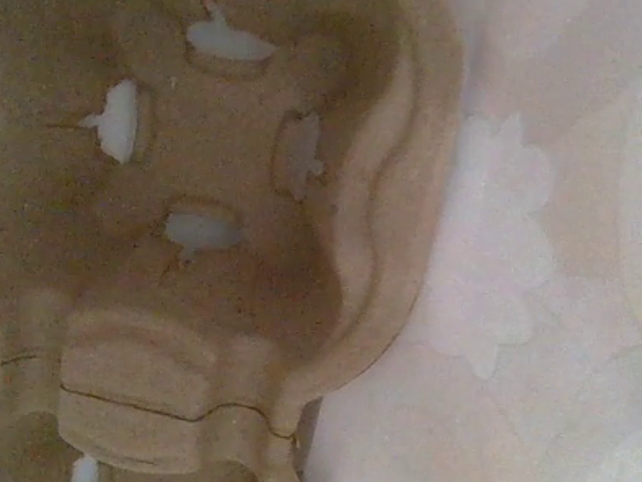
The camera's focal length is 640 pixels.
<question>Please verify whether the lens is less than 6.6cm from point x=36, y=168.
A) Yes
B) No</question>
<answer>B) No</answer>
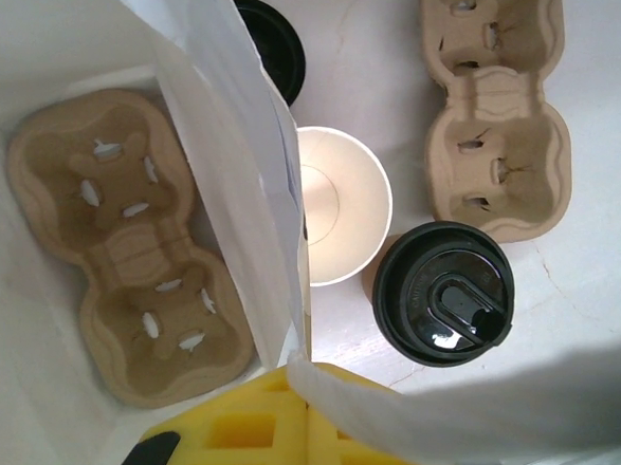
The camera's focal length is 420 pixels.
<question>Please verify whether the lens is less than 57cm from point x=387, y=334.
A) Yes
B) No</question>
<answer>A) Yes</answer>
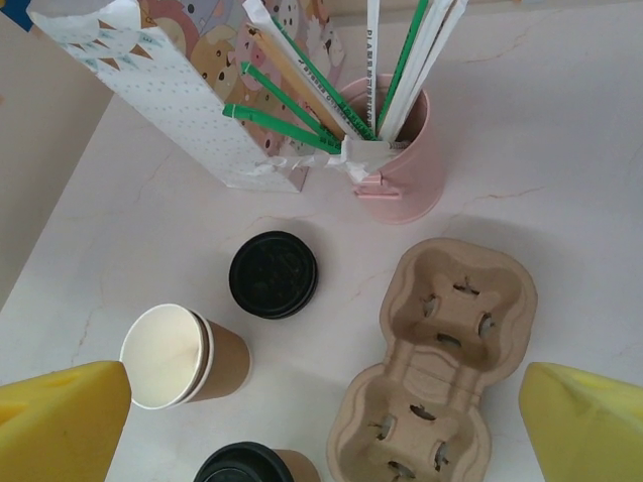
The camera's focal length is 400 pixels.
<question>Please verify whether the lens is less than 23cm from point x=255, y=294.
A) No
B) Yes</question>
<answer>A) No</answer>
